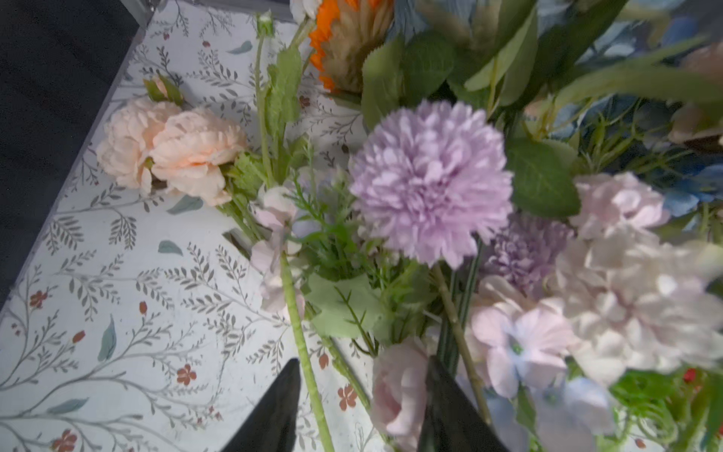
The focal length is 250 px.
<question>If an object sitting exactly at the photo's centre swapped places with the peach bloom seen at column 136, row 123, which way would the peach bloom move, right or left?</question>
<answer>Right</answer>
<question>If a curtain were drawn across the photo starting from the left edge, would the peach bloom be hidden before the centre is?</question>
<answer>Yes</answer>
